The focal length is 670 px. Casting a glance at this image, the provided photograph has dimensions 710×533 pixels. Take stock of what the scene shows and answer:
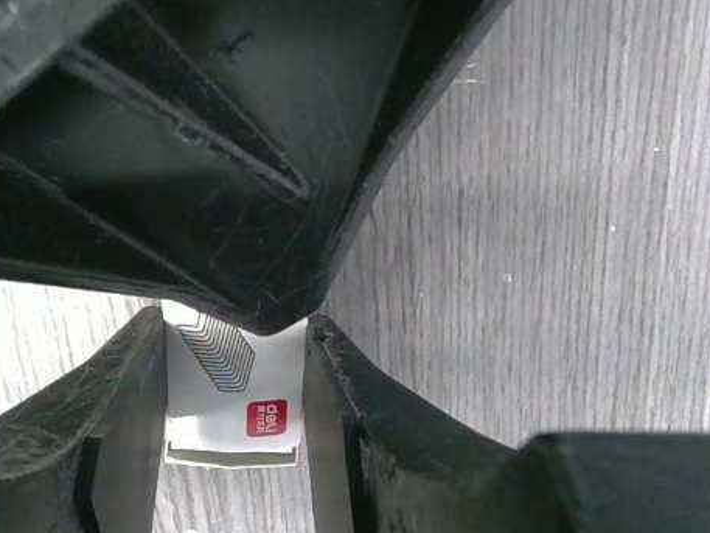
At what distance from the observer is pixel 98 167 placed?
0.07m

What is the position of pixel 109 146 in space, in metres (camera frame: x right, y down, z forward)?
(-0.026, -0.013, 0.069)

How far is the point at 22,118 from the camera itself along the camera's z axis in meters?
0.06

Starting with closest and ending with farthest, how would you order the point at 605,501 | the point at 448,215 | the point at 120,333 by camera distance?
the point at 605,501 < the point at 120,333 < the point at 448,215

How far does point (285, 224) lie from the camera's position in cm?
9.1

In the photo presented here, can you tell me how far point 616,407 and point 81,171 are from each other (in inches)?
5.46

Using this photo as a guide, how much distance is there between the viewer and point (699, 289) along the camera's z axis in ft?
0.52

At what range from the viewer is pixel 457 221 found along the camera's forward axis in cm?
14.7

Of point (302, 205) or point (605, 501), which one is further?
point (302, 205)

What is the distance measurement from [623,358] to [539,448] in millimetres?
136

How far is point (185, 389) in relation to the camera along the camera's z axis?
0.14 m

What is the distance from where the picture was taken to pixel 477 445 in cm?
8.0

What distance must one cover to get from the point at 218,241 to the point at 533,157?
0.263ft

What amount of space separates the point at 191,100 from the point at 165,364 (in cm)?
7.5

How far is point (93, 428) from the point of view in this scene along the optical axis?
0.08 metres

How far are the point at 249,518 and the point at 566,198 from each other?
0.11 meters

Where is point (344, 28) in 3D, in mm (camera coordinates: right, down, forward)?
(-1, -25, 70)

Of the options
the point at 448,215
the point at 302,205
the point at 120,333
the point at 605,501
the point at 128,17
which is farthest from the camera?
the point at 448,215

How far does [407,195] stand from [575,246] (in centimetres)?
3.8

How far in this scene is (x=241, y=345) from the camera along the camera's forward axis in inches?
5.33

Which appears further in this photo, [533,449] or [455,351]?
[455,351]

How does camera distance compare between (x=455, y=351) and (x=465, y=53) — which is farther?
(x=455, y=351)

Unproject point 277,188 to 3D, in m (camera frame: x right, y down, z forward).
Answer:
(-0.010, -0.010, 0.085)
